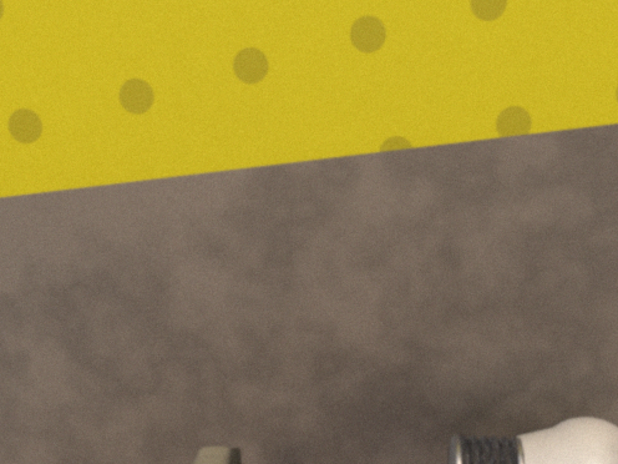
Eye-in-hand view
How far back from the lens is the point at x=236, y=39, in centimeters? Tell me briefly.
The point at x=236, y=39 sits about 20.6 cm away.

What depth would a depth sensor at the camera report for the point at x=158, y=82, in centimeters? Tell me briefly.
Depth: 20.9 cm.

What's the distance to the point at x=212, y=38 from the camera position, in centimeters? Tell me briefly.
20.6 cm.

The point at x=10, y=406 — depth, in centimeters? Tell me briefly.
That's 22.6 cm.

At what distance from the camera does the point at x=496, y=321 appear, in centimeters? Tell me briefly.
Maybe 21.3 cm.

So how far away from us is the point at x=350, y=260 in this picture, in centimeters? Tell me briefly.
That's 21.3 cm.

